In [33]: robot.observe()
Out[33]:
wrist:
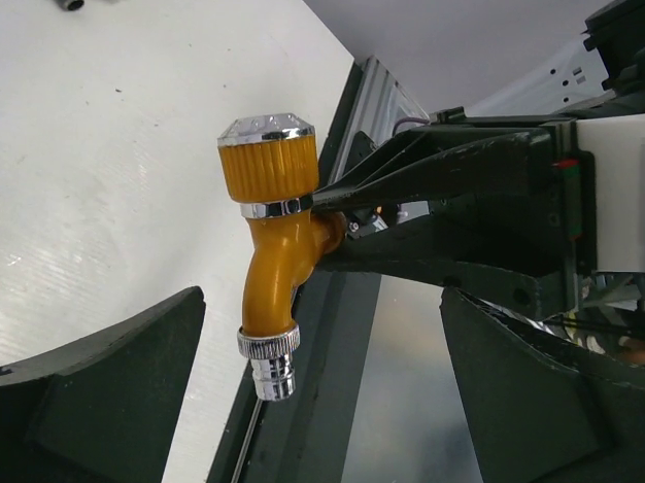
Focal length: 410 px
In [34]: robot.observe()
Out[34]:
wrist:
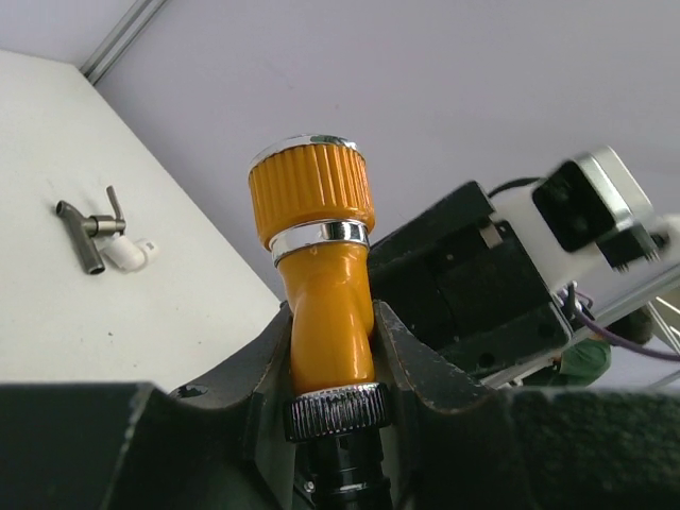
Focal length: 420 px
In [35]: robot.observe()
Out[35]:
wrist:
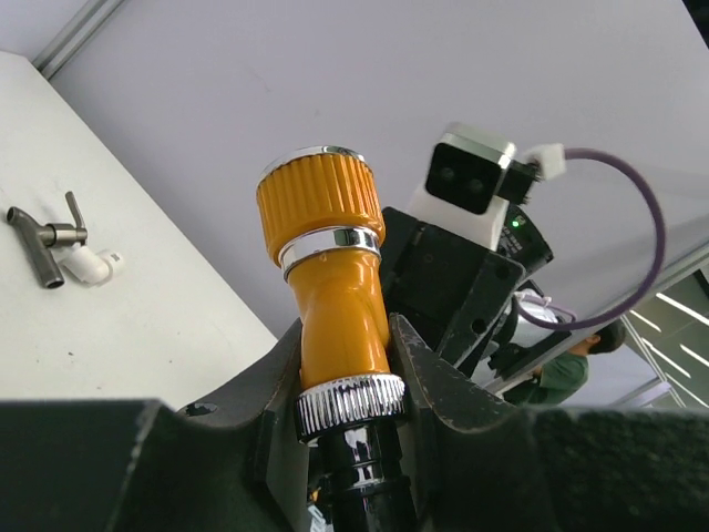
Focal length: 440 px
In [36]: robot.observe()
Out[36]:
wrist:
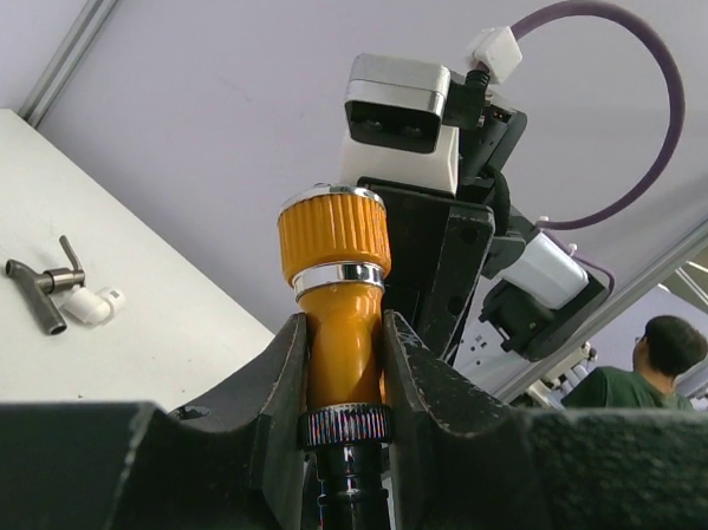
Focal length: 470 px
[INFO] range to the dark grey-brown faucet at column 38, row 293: 52.9 cm
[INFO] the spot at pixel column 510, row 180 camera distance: 79.8 cm
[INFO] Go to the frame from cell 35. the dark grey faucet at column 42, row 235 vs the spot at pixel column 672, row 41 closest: The dark grey faucet at column 42, row 235
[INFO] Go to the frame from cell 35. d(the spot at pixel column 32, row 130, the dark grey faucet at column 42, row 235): 23.7 cm
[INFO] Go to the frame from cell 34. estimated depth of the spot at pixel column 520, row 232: 22.7 cm
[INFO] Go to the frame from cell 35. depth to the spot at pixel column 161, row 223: 77.4 cm
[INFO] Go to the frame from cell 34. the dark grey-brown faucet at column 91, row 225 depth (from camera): 53.6 cm
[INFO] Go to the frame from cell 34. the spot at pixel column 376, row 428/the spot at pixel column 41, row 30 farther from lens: The spot at pixel column 41, row 30
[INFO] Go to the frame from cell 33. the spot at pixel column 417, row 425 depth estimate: 58.0 cm
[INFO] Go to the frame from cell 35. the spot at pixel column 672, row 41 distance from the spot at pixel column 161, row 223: 92.5 cm
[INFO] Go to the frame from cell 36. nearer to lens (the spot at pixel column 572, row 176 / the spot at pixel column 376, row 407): The spot at pixel column 376, row 407
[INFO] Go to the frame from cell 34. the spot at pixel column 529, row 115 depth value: 74.0 cm
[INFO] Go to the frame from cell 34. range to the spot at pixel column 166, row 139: 84.7 cm
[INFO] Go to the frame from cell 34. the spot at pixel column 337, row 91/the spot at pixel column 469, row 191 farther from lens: The spot at pixel column 337, row 91
